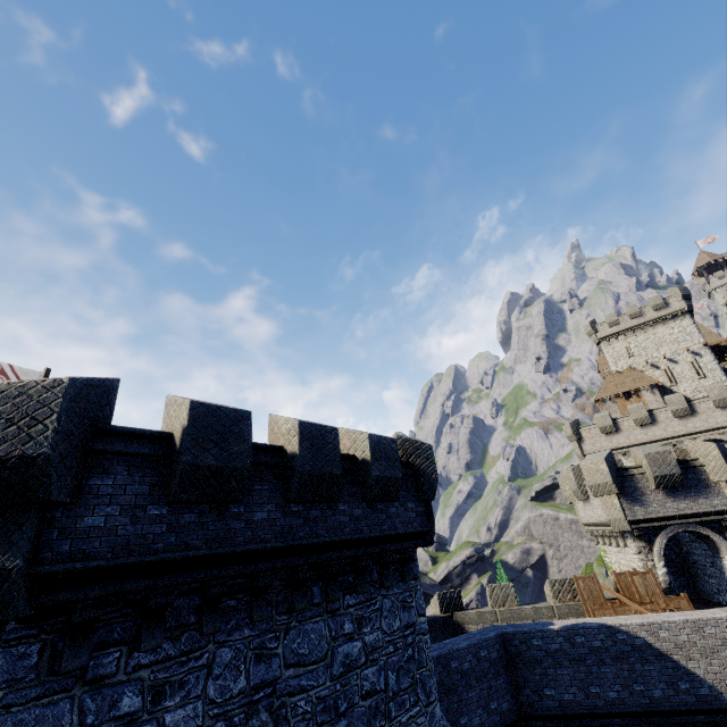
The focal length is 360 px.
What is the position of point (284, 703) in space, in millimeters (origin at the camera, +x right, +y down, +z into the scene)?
(-1536, 6621, 7074)

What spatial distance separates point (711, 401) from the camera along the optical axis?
32.1 meters

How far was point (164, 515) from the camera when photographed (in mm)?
6309

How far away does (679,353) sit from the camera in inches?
1745

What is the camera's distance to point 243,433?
744cm

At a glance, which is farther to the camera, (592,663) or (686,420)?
(686,420)

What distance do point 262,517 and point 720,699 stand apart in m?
17.4

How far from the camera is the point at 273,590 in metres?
7.73

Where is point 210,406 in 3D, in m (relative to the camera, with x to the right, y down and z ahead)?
(-3.00, 0.84, 7.13)

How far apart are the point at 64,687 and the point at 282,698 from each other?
151 inches

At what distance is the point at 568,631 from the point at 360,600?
407 inches

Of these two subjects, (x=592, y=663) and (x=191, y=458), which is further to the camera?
(x=592, y=663)

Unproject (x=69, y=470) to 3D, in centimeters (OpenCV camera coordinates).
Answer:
(-436, 160, 540)

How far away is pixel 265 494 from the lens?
7867 millimetres

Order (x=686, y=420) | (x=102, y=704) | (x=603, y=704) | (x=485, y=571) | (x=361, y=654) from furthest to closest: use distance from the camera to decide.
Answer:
(x=485, y=571) > (x=686, y=420) > (x=603, y=704) > (x=361, y=654) > (x=102, y=704)

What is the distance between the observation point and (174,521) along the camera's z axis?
6387mm

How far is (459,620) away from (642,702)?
7419 mm

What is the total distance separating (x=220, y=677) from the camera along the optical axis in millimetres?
6465

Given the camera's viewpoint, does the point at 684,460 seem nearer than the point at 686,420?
Yes

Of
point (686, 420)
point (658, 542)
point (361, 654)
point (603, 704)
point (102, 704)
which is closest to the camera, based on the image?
point (102, 704)

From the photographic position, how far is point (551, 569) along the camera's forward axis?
71938 millimetres

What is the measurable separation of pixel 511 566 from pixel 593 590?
64.9 m

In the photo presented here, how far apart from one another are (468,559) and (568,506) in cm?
2384
